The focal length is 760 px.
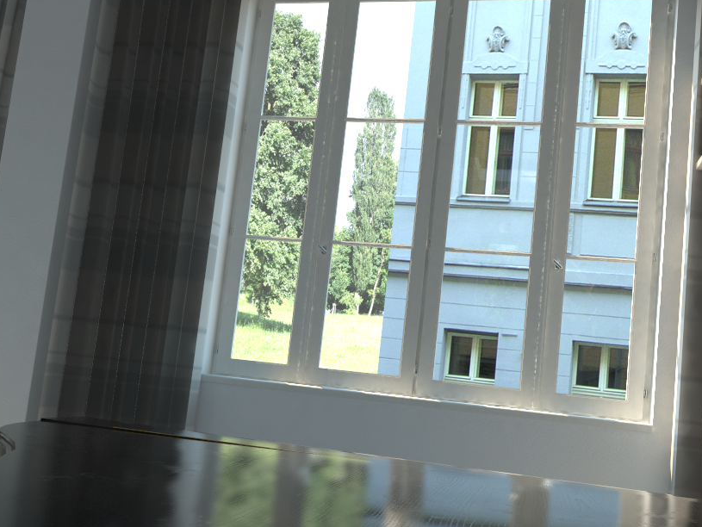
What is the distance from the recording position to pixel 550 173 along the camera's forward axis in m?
3.44

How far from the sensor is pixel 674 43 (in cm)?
337

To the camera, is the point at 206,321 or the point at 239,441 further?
the point at 206,321

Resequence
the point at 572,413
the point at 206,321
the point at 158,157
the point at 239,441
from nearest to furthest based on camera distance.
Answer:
the point at 239,441 < the point at 572,413 < the point at 206,321 < the point at 158,157

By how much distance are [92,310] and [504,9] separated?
2.41 meters

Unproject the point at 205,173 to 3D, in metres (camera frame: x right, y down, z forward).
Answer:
(-0.70, -0.43, 3.67)

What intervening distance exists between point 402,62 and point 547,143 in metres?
0.80

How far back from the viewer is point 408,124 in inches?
143

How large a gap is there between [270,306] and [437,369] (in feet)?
2.78

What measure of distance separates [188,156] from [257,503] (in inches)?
121

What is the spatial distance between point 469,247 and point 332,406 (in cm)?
94

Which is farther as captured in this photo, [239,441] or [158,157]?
[158,157]

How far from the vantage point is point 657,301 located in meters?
3.21

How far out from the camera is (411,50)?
3701mm

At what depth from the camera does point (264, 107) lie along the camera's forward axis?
151 inches

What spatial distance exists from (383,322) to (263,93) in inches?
51.5

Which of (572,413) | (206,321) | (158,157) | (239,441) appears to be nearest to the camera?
(239,441)

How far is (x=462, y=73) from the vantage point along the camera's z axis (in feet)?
11.9

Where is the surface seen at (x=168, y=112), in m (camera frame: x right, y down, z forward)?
(-0.90, -0.75, 3.79)

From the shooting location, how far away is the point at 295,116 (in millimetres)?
3777

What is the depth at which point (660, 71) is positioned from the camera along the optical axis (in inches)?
134

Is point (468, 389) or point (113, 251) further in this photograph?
point (113, 251)

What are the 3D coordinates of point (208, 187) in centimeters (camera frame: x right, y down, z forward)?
(-68, -37, 368)
